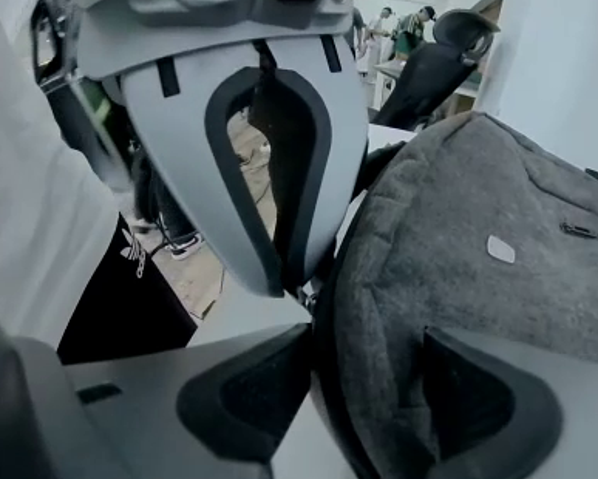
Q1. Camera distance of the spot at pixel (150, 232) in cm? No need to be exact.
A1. About 127 centimeters

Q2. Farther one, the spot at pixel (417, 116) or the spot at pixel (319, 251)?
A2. The spot at pixel (417, 116)

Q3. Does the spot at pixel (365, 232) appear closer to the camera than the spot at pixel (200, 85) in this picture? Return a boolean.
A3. False

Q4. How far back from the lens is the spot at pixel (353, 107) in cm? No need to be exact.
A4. About 9 centimeters

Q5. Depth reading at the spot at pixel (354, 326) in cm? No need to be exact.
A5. About 10 centimeters

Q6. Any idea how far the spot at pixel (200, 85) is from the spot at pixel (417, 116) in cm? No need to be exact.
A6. About 107 centimeters

